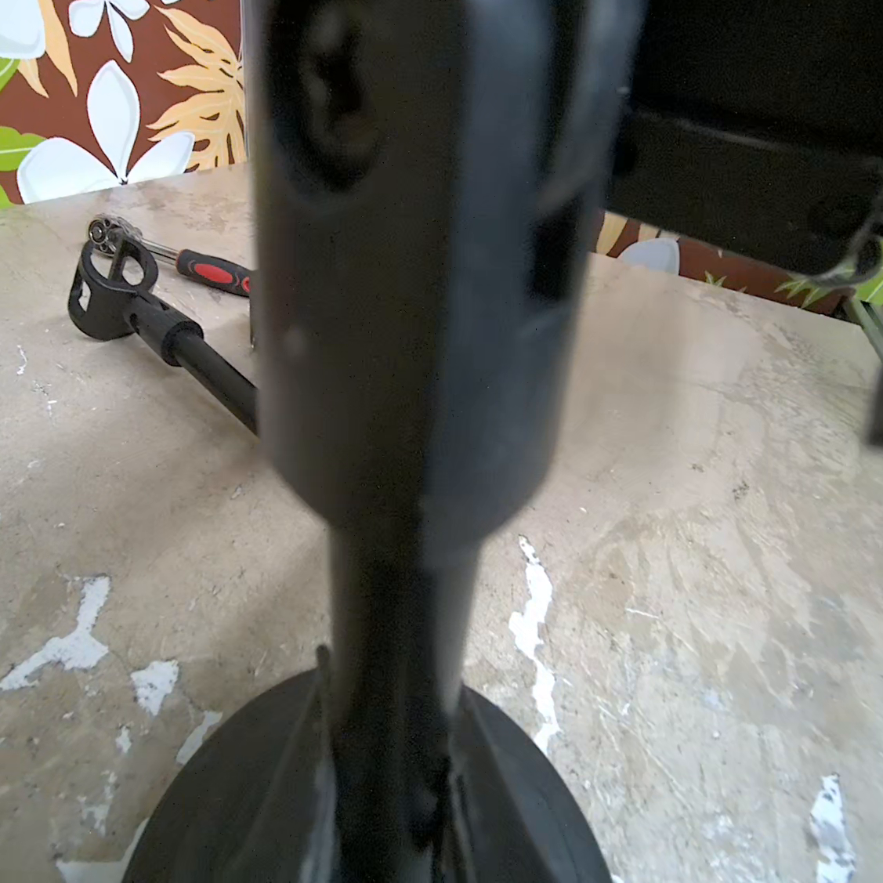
> From the wrist camera, does the red grip located at 208,269 show up left or right of the gripper?
left
> Still short of the red grip located at 208,269 after the jaws advance 40 centimetres straight ahead? Reply YES or NO.
NO
